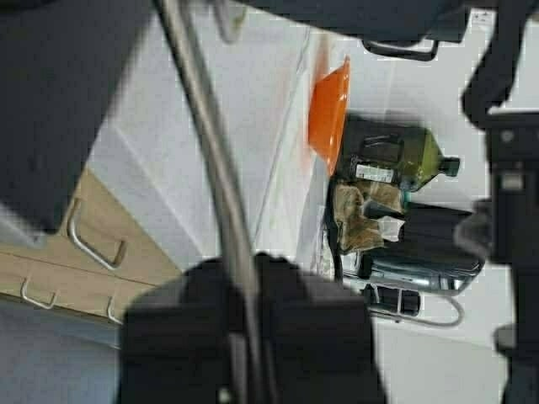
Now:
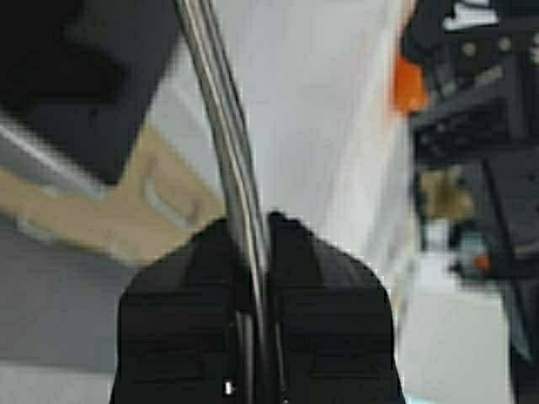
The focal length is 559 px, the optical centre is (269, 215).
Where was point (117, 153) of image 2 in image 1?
[57, 199]
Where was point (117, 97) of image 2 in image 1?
[59, 140]
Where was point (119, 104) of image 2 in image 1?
[60, 148]
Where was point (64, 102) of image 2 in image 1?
[5, 146]
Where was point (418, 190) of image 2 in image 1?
[333, 224]
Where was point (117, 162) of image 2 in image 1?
[57, 209]
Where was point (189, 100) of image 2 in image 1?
[128, 142]
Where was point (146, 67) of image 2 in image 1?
[89, 109]
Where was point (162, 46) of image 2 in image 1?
[104, 88]
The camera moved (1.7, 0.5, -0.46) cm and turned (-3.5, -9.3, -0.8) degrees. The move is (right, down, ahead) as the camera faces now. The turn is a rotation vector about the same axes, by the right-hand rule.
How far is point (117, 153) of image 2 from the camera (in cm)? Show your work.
Same point in image 1: (57, 199)
Lens distortion: small
Corrected for the turn = (57, 199) rotated by (3.5, 9.3, 0.8) degrees = (155, 164)
Parallax in x = 155 − 117 = 38 px
Pixels from centre = 155 − 269 = -114 px
Depth = (focal length × move right − pixels from centre × move ahead) ÷ parallax = (559 × 1.7 − (-114) × (-0.46)) ÷ 38 = (950.3 − 52.44) ÷ 38 = 897.86 ÷ 38 = 23.6 cm
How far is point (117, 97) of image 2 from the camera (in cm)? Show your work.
Same point in image 1: (59, 140)
Lens distortion: small
Corrected for the turn = (59, 140) rotated by (3.5, 9.3, 0.8) degrees = (157, 107)
Parallax in x = 157 − 117 = 40 px
Pixels from centre = 157 − 269 = -112 px
Depth = (focal length × move right − pixels from centre × move ahead) ÷ parallax = (559 × 1.7 − (-112) × (-0.46)) ÷ 40 = (950.3 − 51.52) ÷ 40 = 898.78 ÷ 40 = 22.5 cm
